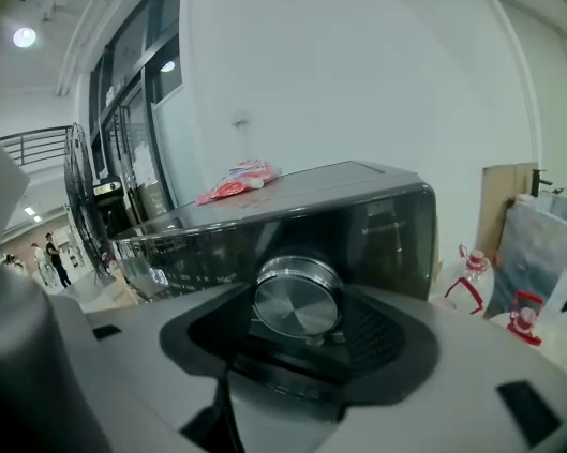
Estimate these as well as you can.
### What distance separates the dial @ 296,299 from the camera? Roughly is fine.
4 inches

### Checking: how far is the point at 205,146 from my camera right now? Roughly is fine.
36 inches

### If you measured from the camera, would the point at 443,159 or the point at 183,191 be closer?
the point at 443,159

